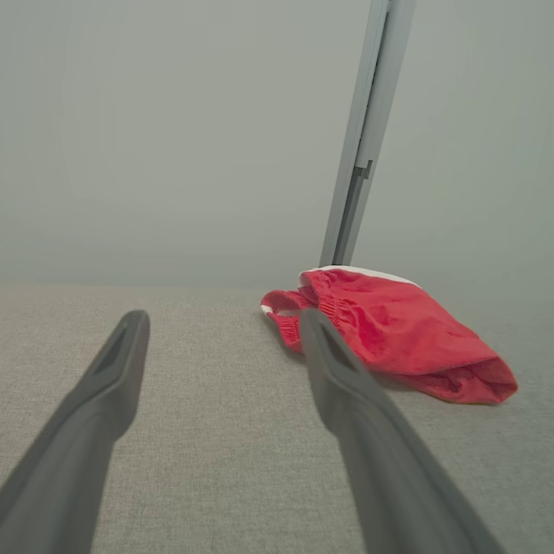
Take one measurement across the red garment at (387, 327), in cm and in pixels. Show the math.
Physical span ≈ 20.1 cm
Endpoints: (276, 291), (508, 367)
Span in the image = √((508 − 276)² + (367 − 291)²) = 244 px
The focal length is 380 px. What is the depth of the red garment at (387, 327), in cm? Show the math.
Depth = focal length × physical span / span in the image = 380 × 20.1 / 244 = 31.3 cm
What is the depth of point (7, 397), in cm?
26.8
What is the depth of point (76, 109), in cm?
59.9
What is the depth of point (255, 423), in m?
0.260
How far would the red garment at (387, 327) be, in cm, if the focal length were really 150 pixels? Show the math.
Depth = focal length × physical span / span in the image = 150 × 20.1 / 244 = 12.4 cm
